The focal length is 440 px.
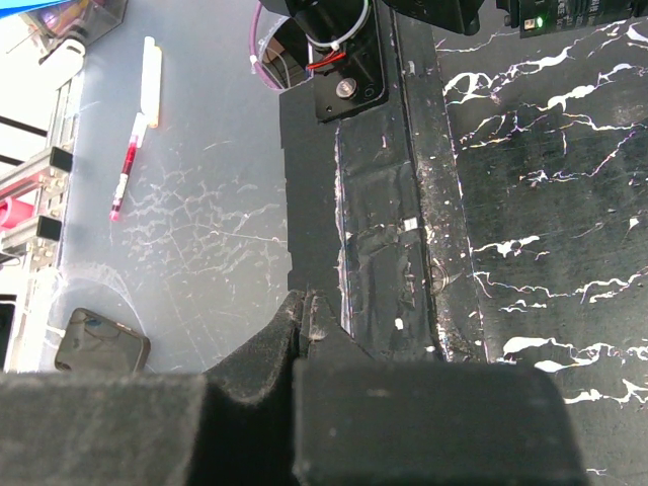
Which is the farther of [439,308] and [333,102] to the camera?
[333,102]

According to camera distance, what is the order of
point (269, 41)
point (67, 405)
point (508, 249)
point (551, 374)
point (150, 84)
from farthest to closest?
point (150, 84) > point (269, 41) > point (508, 249) > point (551, 374) > point (67, 405)

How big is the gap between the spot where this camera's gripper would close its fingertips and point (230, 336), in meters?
0.27

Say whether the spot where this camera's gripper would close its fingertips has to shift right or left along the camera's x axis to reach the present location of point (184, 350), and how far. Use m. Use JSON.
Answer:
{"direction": "left", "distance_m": 0.127}

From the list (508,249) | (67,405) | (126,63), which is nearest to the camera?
(67,405)

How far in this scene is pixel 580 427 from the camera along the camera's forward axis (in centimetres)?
24.3

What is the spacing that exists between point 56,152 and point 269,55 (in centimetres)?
36.6

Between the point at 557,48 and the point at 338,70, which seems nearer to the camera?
the point at 557,48

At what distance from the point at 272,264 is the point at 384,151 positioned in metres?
0.14

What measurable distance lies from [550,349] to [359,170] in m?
0.20

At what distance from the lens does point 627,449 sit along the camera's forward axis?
0.23 metres

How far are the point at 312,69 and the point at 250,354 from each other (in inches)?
15.08

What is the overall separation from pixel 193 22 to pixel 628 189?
0.53 metres

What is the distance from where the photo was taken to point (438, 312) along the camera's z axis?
307mm

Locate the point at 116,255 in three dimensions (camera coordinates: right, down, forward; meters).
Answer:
(-0.246, 0.015, 0.523)

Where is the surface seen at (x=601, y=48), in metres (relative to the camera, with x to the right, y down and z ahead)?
(0.188, -0.132, 0.293)

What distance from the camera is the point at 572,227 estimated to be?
274 mm

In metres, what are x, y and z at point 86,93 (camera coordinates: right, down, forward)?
(-0.363, -0.229, 0.673)

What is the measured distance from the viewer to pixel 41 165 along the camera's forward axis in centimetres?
63.4

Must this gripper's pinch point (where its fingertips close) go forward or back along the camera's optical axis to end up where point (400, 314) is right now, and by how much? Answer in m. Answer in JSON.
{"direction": "forward", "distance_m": 0.171}

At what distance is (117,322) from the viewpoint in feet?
1.60

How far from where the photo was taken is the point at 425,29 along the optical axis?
0.38m

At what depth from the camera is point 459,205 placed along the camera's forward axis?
0.32 m

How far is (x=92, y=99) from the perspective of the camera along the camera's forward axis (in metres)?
0.66

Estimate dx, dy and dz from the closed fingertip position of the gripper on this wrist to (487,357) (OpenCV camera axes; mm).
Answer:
(112, 55, 131)

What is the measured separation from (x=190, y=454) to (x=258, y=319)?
35.5 centimetres

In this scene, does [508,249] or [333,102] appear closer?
[508,249]
